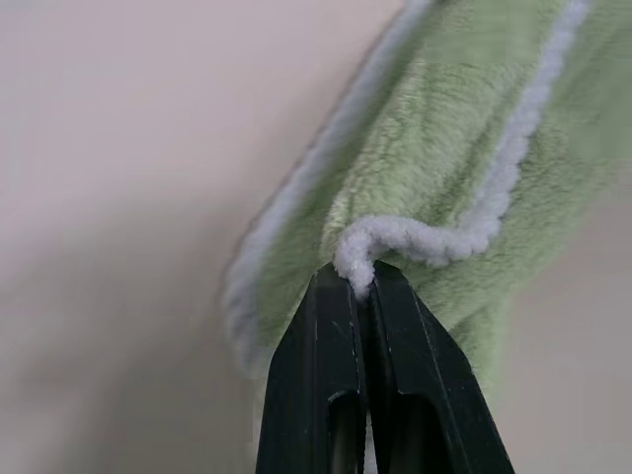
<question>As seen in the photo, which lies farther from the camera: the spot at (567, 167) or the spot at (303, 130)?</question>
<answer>The spot at (303, 130) lies farther out.</answer>
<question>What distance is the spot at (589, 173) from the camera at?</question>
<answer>Close to 108 mm.</answer>
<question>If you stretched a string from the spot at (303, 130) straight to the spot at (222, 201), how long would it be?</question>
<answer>About 38 mm apart.</answer>
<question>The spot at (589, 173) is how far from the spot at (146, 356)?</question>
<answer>Roughly 139 mm.</answer>
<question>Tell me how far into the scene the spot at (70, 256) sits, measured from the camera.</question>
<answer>Close to 134 mm.</answer>
